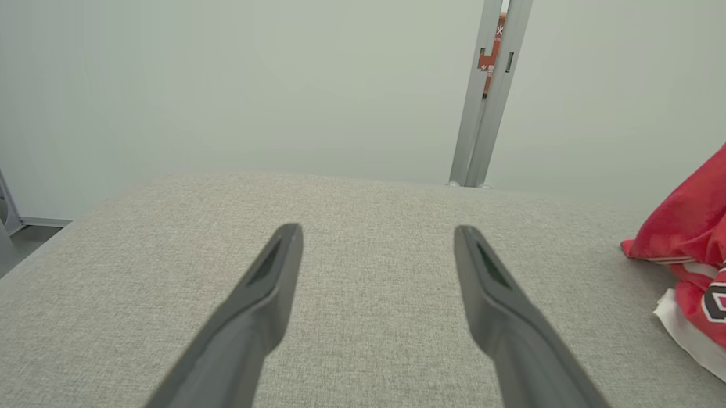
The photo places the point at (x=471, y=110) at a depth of 28.7 inches.
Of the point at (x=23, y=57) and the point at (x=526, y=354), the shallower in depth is the point at (x=526, y=354).
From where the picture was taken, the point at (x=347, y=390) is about 8.4 inches away.
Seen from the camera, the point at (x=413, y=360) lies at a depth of 9.2 inches.
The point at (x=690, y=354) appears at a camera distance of 9.8 inches.
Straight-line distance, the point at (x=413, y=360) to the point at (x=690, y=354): 7.6 inches.
